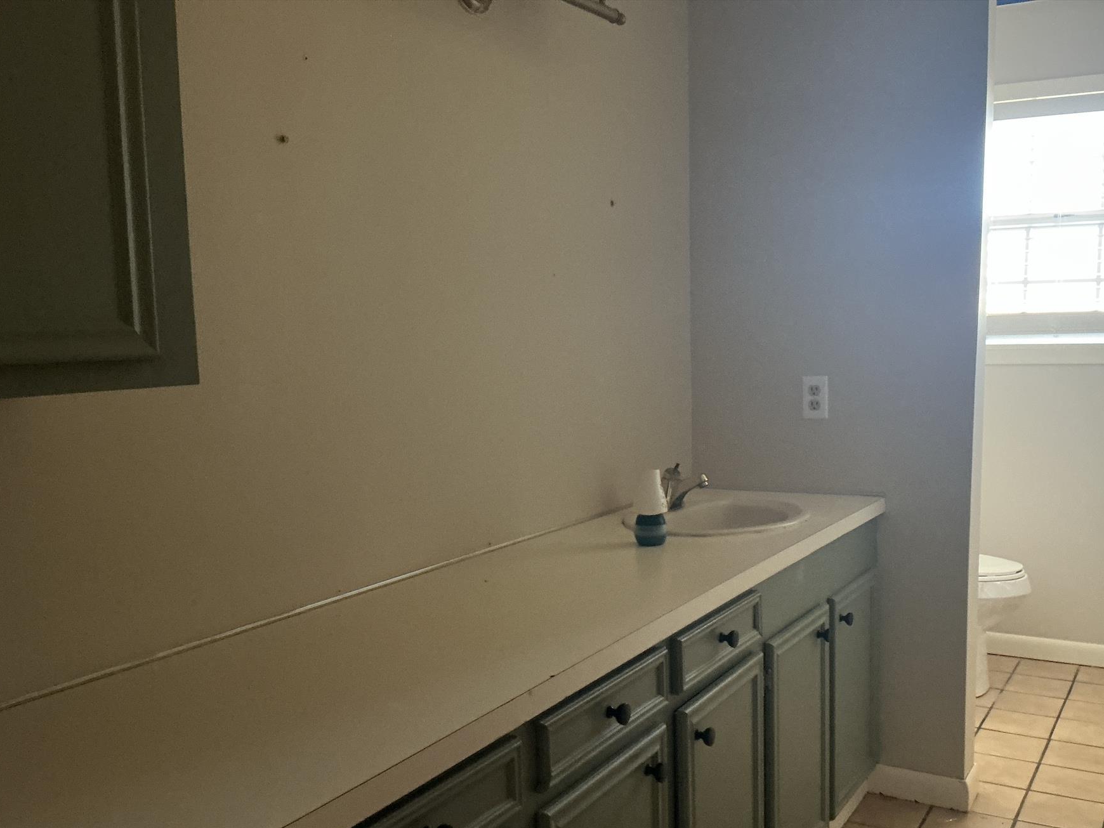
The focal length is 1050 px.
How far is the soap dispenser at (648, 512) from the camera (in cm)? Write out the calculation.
Edge pixels: (652, 469), (650, 546)
Real size ≈ 16.8 cm
Size in the image = sqrt((652 - 650)^2 + (546 - 469)^2) = 77 px
Depth = focal length * real size / size in the image = 1050 * 16.8 / 77 = 229.1 cm
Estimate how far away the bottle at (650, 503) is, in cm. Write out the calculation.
Edge pixels: (651, 469), (650, 546)
Real size ≈ 16.8 cm
Size in the image = sqrt((651 - 650)^2 + (546 - 469)^2) = 77 px
Depth = focal length * real size / size in the image = 1050 * 16.8 / 77 = 229.1 cm
